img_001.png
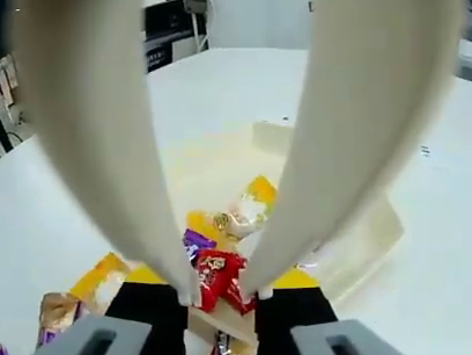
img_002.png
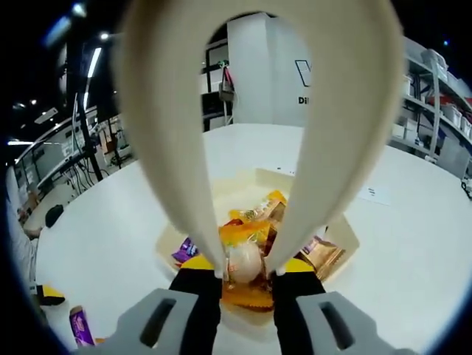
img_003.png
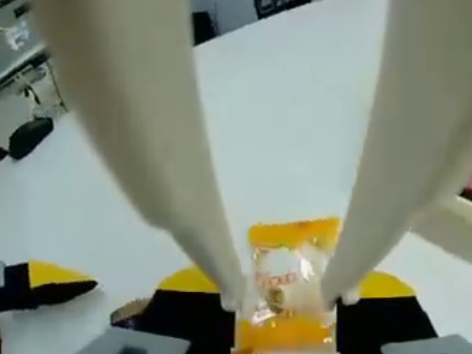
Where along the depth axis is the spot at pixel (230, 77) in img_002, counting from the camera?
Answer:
2.02 metres
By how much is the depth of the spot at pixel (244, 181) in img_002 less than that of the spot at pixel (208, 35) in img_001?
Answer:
1.95 metres
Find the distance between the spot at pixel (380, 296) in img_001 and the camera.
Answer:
0.14 metres
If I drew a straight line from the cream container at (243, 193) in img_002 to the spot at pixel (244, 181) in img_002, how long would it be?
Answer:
0.02 metres
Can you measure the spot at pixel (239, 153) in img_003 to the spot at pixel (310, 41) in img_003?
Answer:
0.28 metres
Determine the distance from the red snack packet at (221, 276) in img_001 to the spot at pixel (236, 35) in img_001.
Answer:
2.43 metres
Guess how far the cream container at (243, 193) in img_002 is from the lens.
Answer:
0.25 metres
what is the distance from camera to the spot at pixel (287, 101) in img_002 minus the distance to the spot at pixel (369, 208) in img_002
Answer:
1.93 metres
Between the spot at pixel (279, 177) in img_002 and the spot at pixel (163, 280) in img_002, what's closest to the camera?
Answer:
the spot at pixel (163, 280) in img_002
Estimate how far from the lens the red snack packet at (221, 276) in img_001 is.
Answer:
0.13 metres
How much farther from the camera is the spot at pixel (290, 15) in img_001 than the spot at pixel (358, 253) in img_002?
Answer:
1.82 metres
